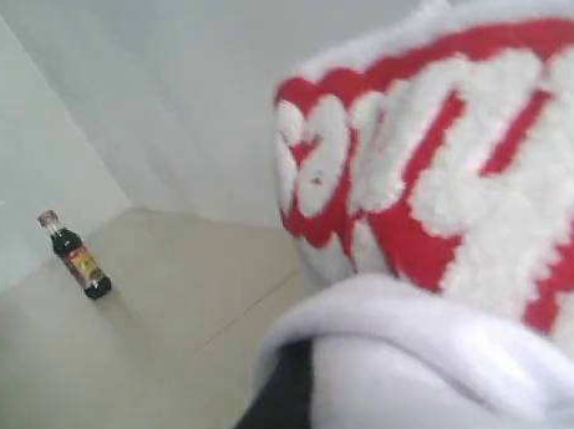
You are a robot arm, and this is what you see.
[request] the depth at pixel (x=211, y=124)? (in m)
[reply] 1.216 m.
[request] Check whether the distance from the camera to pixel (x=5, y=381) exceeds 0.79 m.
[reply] Yes.
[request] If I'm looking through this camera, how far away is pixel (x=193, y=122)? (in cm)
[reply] 127.3 cm.
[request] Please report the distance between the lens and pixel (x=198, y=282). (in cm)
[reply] 121.9 cm.
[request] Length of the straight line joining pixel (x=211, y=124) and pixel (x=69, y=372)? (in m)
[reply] 0.539 m.
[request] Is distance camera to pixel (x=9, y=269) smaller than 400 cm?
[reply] Yes.
